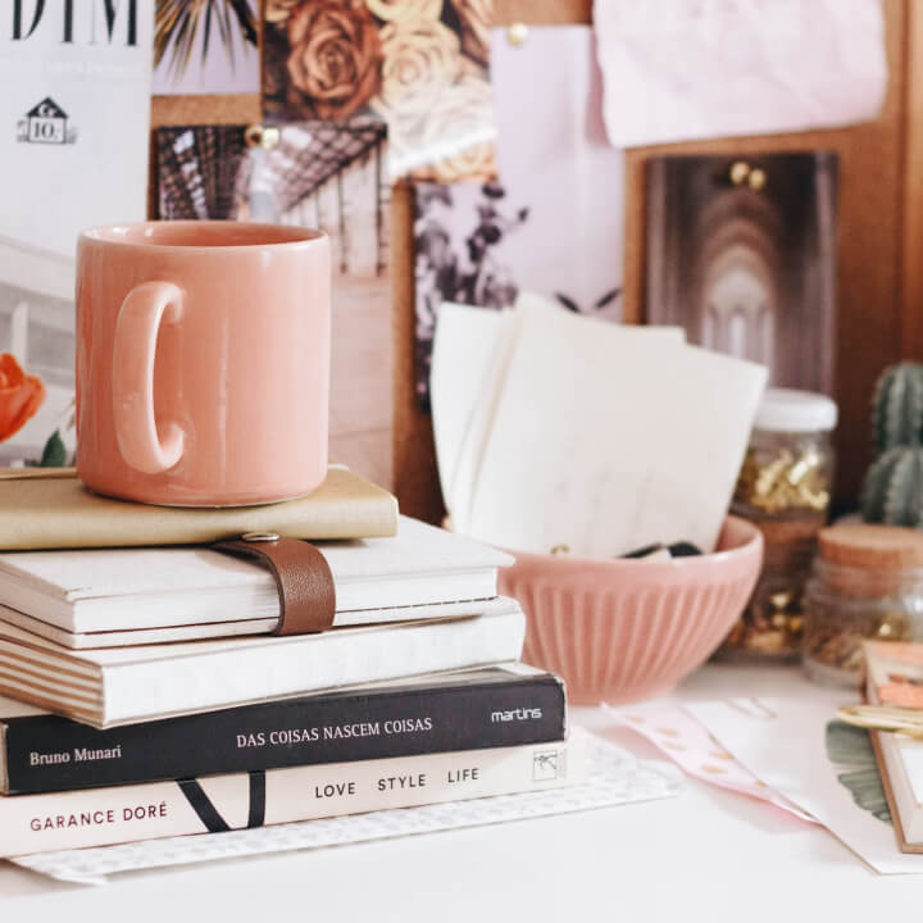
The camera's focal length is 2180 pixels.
1. Tell me the width of the pink ceramic mug seen at (203, 360) in the real world. Measure in mm. No need to be exact.
roughly 93 mm
2. Work out whether the pink ceramic mug seen at (203, 360) or the glass jar with lid seen at (783, 517) is the more distant one.
the glass jar with lid
3. What is the distance between the camera and the pink ceramic bowl seen at (631, 614) in mm? No need to be exact.
roughly 937 mm
4. Quick check: how far is the glass jar with lid seen at (783, 517) from the pink ceramic bowl seen at (631, 614) in mm? No need to be exact.
roughly 126 mm
5. The glass jar with lid seen at (783, 517), length end to end in mm? No need to be exact.
roughly 127 mm
